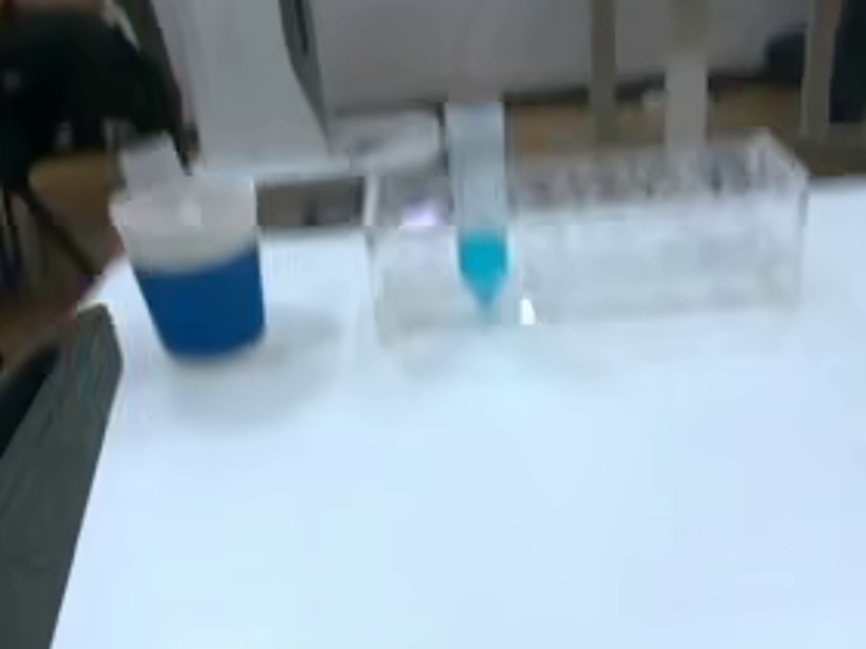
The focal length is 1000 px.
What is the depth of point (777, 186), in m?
0.536
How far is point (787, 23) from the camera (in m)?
3.493
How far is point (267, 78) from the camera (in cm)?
212.0
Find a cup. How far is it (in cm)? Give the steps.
Position in the image: (184, 220)
Opposite edges: (183, 177), (197, 356)
Span in the image = √((197 - 183)² + (356 - 177)²) = 180 px
True span ≈ 9.7 cm
Depth = focal length × true span / span in the image = 1000 × 9.7 / 180 = 53.9 cm
